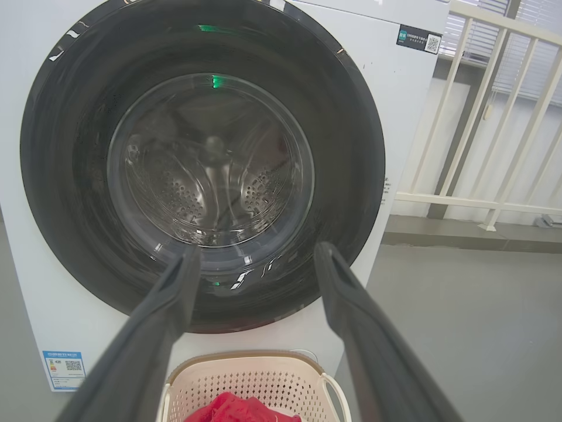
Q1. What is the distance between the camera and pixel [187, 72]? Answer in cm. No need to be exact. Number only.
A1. 32

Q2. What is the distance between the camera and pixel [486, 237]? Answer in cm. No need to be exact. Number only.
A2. 148

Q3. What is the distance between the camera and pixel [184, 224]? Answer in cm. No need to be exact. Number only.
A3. 45

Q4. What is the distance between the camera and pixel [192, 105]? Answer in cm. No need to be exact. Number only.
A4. 36

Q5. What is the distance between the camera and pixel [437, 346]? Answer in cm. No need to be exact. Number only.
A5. 80

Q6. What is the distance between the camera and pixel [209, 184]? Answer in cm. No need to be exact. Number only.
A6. 43

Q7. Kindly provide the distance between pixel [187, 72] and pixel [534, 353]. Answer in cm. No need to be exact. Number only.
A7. 111

